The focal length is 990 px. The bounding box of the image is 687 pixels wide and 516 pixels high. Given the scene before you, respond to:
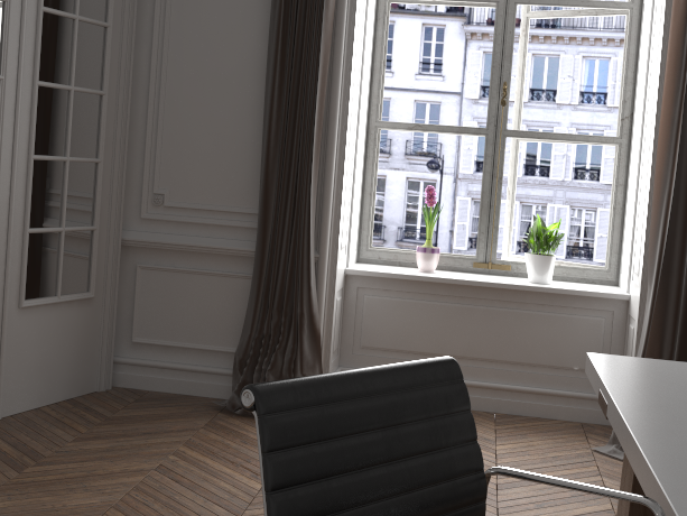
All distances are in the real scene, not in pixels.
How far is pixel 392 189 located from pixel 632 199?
3421mm

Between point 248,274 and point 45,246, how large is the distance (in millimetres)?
1030

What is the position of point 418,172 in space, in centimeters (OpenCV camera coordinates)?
(64, -73, 841)

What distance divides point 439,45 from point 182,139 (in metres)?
3.81

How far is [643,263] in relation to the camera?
4788 mm

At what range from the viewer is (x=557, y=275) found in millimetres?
5503

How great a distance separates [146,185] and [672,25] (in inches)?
106

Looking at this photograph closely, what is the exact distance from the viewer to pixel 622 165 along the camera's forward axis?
5.40 meters

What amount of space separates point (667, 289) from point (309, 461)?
3.60 metres

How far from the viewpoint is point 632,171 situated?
17.2 ft

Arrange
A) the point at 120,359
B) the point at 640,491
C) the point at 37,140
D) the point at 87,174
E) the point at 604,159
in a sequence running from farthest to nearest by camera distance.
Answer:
1. the point at 604,159
2. the point at 120,359
3. the point at 87,174
4. the point at 37,140
5. the point at 640,491

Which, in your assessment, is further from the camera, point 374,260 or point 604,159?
point 604,159

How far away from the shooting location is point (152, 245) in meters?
5.09

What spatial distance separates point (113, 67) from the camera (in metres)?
4.88

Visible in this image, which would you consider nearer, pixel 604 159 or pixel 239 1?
pixel 239 1

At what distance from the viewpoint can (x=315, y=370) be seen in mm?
4908

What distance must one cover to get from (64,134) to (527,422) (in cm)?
271

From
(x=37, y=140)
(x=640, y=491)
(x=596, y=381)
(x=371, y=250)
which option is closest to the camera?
(x=640, y=491)

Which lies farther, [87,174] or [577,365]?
[577,365]

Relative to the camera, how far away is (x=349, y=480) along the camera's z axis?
4.85 ft

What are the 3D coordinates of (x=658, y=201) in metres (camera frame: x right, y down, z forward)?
(1.47, -0.27, 4.65)

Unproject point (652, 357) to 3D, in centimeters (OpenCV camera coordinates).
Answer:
(145, 46, 470)

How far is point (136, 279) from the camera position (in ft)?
16.9
